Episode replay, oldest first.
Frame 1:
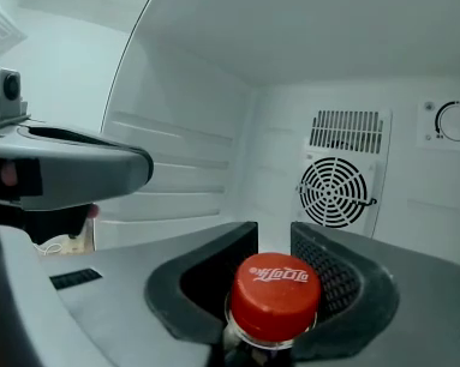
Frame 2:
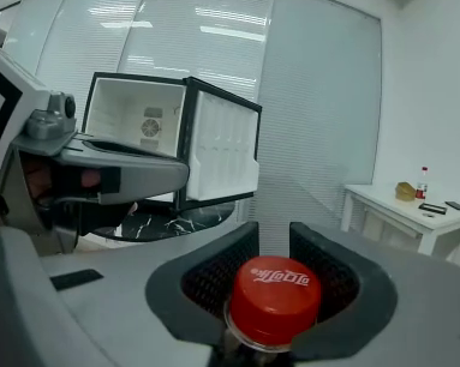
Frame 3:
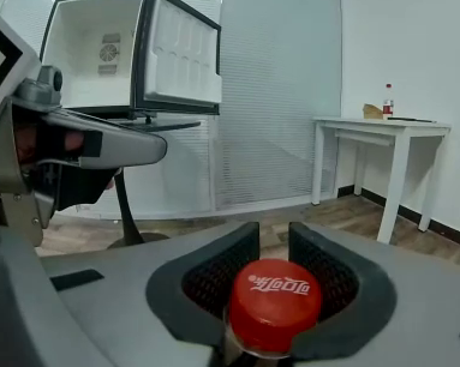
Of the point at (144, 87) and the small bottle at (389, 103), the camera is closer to the point at (144, 87).
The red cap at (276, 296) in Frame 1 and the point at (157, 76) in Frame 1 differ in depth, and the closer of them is the red cap at (276, 296) in Frame 1.
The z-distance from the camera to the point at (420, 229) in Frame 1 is 0.242 metres.
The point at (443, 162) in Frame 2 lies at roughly 0.681 metres from the camera.
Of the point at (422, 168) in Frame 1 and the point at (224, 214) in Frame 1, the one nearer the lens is the point at (422, 168) in Frame 1.
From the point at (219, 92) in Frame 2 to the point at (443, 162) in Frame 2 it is 1.440 metres.
